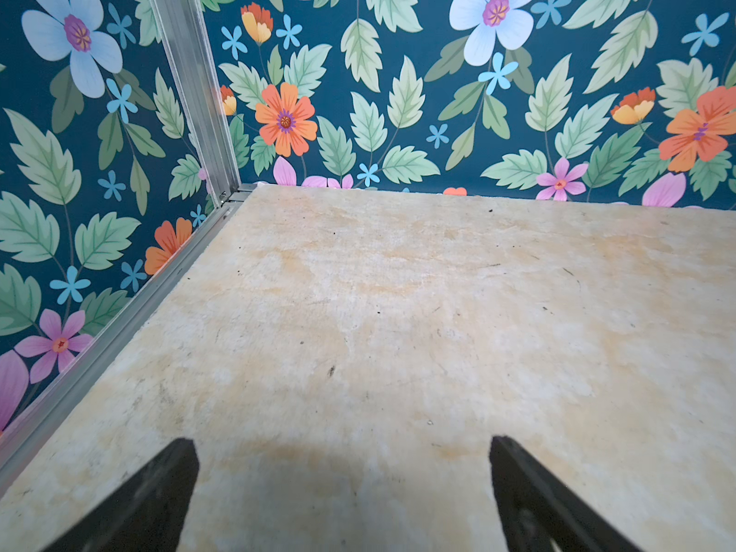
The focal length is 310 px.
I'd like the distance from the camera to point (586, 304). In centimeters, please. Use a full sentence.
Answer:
In this image, the depth of point (586, 304) is roughly 27.9cm.
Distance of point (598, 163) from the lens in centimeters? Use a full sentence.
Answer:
The depth of point (598, 163) is 40.4cm.
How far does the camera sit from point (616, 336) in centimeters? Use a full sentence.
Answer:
Relative to the camera, point (616, 336) sits at a depth of 25.5cm.
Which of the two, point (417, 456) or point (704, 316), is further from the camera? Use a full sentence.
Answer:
Comparing point (417, 456) with point (704, 316), the object at greater depth is point (704, 316).
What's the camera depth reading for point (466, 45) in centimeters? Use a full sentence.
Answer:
Seen from the camera, point (466, 45) lies at a depth of 34.3cm.
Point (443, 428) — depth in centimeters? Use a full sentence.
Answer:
Point (443, 428) is at a depth of 19.6cm.
